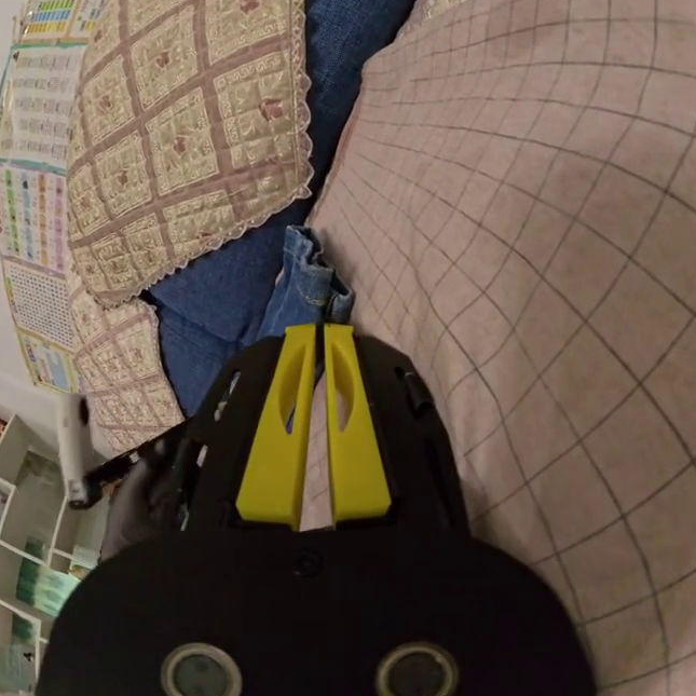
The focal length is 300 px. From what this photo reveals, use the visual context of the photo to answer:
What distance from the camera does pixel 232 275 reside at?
56.3 cm

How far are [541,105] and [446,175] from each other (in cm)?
7.0

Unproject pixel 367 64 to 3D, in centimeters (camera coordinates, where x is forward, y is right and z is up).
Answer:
(29.3, 3.2, 37.4)

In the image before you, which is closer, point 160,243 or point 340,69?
point 340,69

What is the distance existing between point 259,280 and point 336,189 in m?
0.288

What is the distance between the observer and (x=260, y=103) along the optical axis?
1.141 ft

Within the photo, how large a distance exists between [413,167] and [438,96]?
0.196 ft

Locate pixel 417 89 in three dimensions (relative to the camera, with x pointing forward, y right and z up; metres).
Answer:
(0.195, 0.062, 0.217)

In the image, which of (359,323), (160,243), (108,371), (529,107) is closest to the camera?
(529,107)

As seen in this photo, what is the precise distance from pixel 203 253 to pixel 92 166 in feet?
1.281

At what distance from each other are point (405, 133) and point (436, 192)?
4.02 inches

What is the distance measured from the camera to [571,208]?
0.077 m

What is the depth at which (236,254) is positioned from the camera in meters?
0.528

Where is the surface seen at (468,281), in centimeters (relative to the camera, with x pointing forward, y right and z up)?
(12.3, 5.2, 2.8)

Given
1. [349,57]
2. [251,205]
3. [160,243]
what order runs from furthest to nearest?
[160,243] > [251,205] > [349,57]

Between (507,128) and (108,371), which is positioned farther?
(108,371)

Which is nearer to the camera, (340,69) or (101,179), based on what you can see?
(340,69)

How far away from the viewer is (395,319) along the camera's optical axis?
17.4 centimetres

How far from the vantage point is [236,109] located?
355mm

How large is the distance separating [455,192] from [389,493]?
0.471ft

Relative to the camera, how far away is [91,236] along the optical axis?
1.953ft

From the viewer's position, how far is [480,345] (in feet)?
0.359

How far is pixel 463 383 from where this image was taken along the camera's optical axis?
11.4cm
